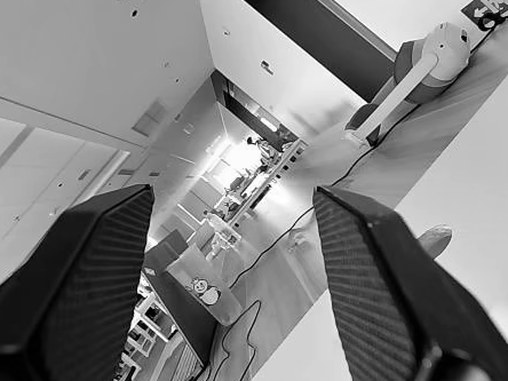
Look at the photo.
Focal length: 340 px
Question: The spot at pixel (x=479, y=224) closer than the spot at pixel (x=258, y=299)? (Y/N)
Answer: Y

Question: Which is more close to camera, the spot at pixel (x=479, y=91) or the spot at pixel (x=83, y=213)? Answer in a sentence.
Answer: Checking the spot at pixel (x=479, y=91) against the spot at pixel (x=83, y=213), the one with less depth is the spot at pixel (x=83, y=213).

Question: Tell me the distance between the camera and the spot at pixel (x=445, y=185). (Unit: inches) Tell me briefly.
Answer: The depth of the spot at pixel (x=445, y=185) is 15.1 in.

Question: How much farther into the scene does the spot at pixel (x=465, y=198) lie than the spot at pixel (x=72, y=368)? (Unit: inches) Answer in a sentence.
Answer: The spot at pixel (x=465, y=198) sits deeper in the scene than the spot at pixel (x=72, y=368), by 10.8 in.

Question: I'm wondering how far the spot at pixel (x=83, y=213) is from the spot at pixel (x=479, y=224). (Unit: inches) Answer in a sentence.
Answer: From the spot at pixel (x=479, y=224) to the spot at pixel (x=83, y=213) it is 12.4 in.

